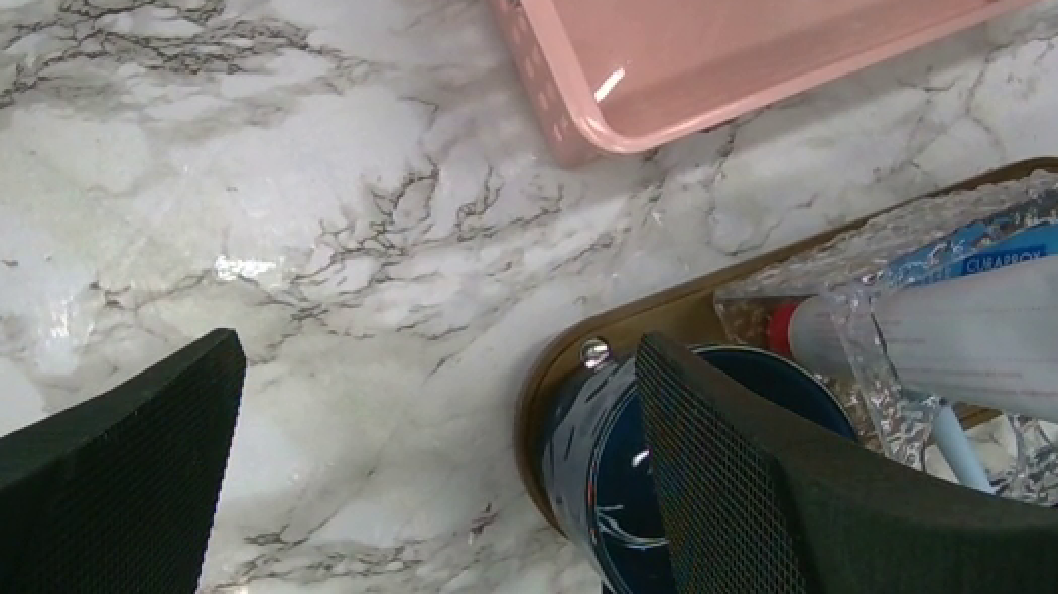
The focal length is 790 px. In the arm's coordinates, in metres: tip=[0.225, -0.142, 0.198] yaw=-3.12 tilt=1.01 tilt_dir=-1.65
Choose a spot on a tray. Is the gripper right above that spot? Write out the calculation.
Tray: at (670, 317)
Where the gripper would land: (392, 351)
Offset right in the image ≈ 0.110 m
Offset up in the image ≈ 0.014 m
Image right, in the arm's axes = (cos(yaw), sin(yaw)) = (cos(-3.12), sin(-3.12)) = (-1.000, -0.022)
Image up, in the arm's axes = (-sin(yaw), cos(yaw)) = (0.022, -1.000)
Move = offset right × image right + offset up × image up = 0.110 × (-1.000, -0.022) + 0.014 × (0.022, -1.000) = (-0.110, -0.016) m
Goal = tip + move = (0.225, -0.142) + (-0.110, -0.016) = (0.115, -0.158) m
Length of the move = √((-0.110)² + (-0.016)²) = 0.111 m
Lined up (within 0.02 m)? 0.111 ≥ 0.02, so no
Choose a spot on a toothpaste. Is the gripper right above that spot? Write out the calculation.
Toothpaste: at (1012, 341)
Where the gripper would land: (392, 351)
Offset right in the image ≈ 0.156 m
Offset up in the image ≈ 0.002 m
Image right, in the arm's axes = (cos(yaw), sin(yaw)) = (cos(-3.12), sin(-3.12)) = (-1.000, -0.022)
Image up, in the arm's axes = (-sin(yaw), cos(yaw)) = (0.022, -1.000)
Move = offset right × image right + offset up × image up = 0.156 × (-1.000, -0.022) + 0.002 × (0.022, -1.000) = (-0.156, -0.005) m
Goal = tip + move = (0.225, -0.142) + (-0.156, -0.005) = (0.069, -0.147) m
Length of the move = √((-0.156)² + (-0.005)²) = 0.156 m
Lined up (within 0.02 m)? 0.156 ≥ 0.02, so no
